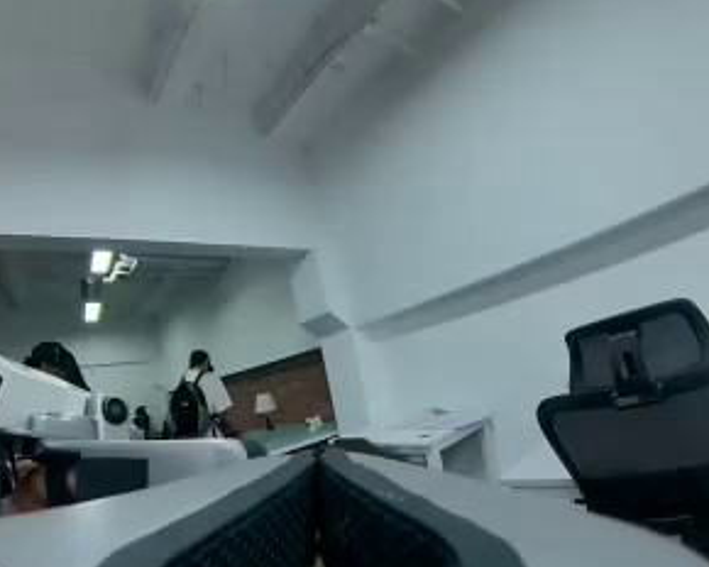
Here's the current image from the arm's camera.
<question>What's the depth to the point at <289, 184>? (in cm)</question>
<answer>263.6</answer>
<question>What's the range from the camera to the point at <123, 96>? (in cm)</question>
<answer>193.9</answer>
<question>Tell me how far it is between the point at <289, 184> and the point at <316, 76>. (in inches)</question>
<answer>31.7</answer>
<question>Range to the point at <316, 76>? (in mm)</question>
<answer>2141</answer>
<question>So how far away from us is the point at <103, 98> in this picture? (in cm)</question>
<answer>184.7</answer>
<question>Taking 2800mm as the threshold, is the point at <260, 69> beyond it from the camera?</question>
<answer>No.</answer>
